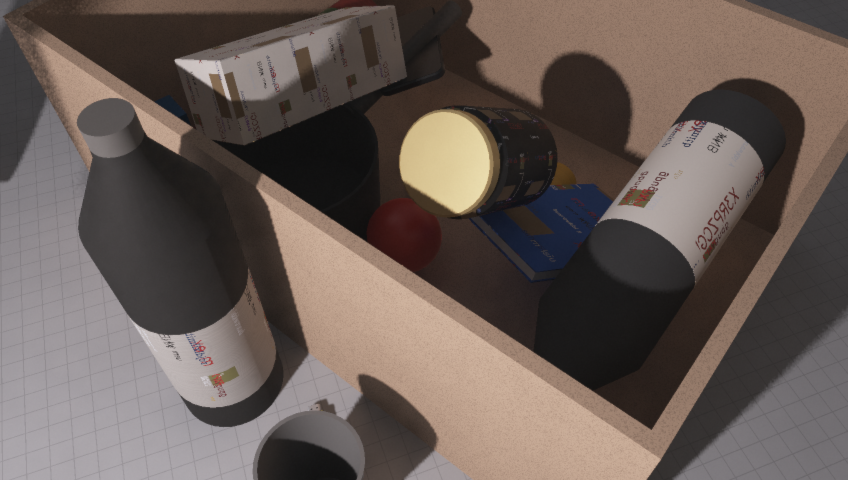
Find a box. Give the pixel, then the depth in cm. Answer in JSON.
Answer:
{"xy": [291, 72], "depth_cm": 60.1}

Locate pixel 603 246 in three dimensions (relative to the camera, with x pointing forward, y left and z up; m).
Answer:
(0.519, -0.132, -0.005)

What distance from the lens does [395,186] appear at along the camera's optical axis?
758 millimetres

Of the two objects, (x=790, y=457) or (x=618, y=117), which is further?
(x=618, y=117)

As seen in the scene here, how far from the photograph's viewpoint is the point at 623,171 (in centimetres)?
77.0

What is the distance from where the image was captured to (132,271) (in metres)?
0.415

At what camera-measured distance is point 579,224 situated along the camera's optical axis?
640 millimetres

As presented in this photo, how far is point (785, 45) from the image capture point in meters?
0.584

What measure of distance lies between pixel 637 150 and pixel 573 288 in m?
0.313

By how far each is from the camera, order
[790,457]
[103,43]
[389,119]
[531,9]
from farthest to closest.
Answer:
[389,119]
[531,9]
[103,43]
[790,457]

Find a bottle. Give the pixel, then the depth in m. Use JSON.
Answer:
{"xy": [176, 267], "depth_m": 0.422}

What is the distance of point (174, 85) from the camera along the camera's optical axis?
75.3 cm

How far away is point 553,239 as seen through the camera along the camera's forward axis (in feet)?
1.974

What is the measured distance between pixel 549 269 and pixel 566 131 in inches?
11.75

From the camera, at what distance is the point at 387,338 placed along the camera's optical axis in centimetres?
49.1

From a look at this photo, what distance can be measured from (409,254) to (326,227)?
0.202 meters

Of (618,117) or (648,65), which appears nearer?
(648,65)

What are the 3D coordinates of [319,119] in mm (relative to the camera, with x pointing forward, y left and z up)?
(734, 109, 125)

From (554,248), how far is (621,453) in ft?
0.775
